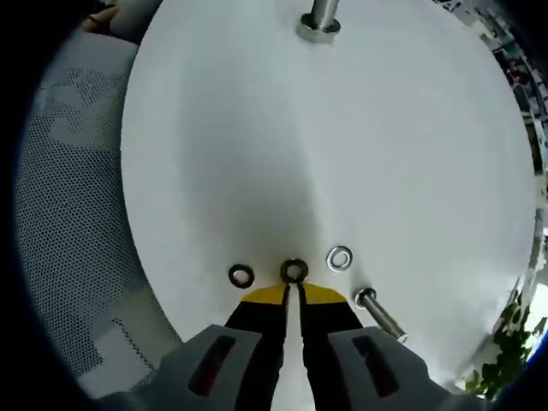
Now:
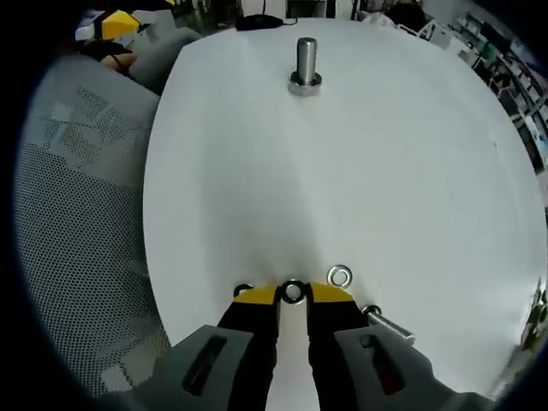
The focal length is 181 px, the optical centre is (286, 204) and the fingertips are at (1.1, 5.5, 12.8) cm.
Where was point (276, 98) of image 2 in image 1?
[283, 43]
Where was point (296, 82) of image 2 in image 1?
[308, 25]
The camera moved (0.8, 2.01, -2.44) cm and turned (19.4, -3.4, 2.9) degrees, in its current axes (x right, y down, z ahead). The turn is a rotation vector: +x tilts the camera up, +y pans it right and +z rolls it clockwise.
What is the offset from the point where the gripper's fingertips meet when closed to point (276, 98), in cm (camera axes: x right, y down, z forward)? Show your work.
Match in image 1: (283, 43)
Lens distortion: too large to triangulate
Estimated depth ~ 17.8 cm
Right of the camera ~ -1.0 cm
Down from the camera ~ -11.9 cm
Offset = (right, down, depth) - fingertips = (-1.0, -11.9, 17.8) - (1.1, 5.5, 12.8) = (-2.1, -17.4, 5.0) cm
Is that point where the fingertips would close? no
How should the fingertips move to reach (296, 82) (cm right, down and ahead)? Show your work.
Match in image 1: (308, 25)
Lens distortion: too large to triangulate
Estimated depth ~ 16.3 cm
Right of the camera ~ 1.1 cm
Down from the camera ~ -13.1 cm
Offset = (right, down, depth) - fingertips = (1.1, -13.1, 16.3) - (1.1, 5.5, 12.8) = (0.0, -18.6, 3.5) cm
Is that point where the fingertips would close? no
